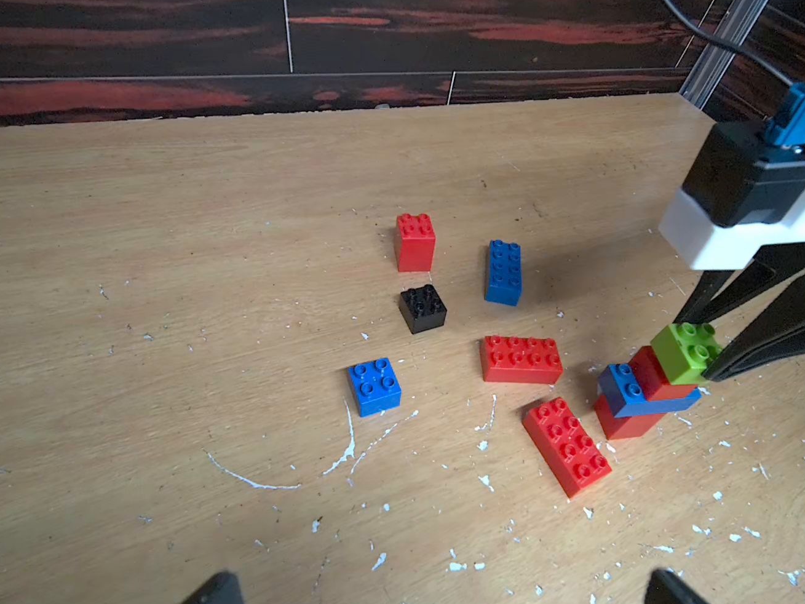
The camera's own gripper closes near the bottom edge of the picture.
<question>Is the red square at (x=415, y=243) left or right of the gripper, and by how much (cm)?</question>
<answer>1.4 cm to the left</answer>
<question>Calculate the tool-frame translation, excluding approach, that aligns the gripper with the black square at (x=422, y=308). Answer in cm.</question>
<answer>0.8 cm to the left; 3.9 cm down</answer>
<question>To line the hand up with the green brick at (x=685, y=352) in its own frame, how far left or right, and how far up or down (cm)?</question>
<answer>15.4 cm to the right; 2.5 cm down</answer>
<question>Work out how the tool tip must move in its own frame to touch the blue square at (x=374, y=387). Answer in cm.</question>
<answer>4.2 cm to the left; 7.0 cm down; 19.8 cm forward</answer>
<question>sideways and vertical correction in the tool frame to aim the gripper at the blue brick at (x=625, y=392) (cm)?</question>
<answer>13.5 cm to the right; 6.4 cm down</answer>
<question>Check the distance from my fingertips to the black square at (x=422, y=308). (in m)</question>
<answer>0.271 m</answer>
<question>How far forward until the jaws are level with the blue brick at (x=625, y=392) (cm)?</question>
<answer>18.3 cm</answer>
